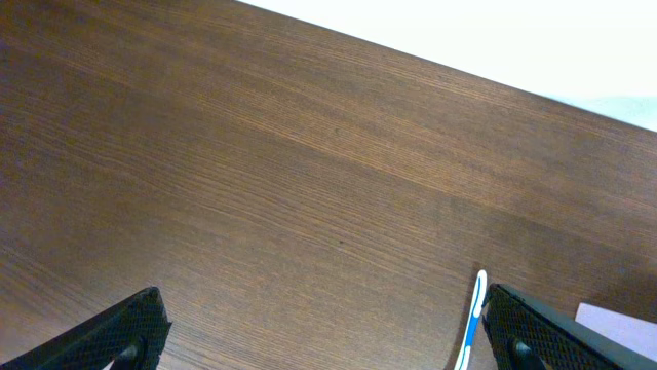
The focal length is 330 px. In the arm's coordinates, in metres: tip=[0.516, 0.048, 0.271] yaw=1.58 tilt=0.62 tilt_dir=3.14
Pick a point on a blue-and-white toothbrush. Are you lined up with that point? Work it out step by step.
Blue-and-white toothbrush: at (479, 286)
Spot straight below the gripper: (327, 256)
Gap right in the image ≈ 0.167 m
Gap up in the image ≈ -0.031 m
Image right, in the arm's axes = (cos(yaw), sin(yaw)) = (cos(1.58), sin(1.58)) = (-0.009, 1.000)
Image up, in the arm's axes = (-sin(yaw), cos(yaw)) = (-1.000, -0.009)
Move = gap right × image right + gap up × image up = 0.167 × (-0.009, 1.000) + (-0.031) × (-1.000, -0.009) = (0.029, 0.167) m
Goal = tip + move = (0.516, 0.048) + (0.029, 0.167) = (0.545, 0.215) m
Distance to move = √(0.029² + 0.167²) = 0.169 m
Lined up (within 0.02 m)? 0.169 ≥ 0.02, so no
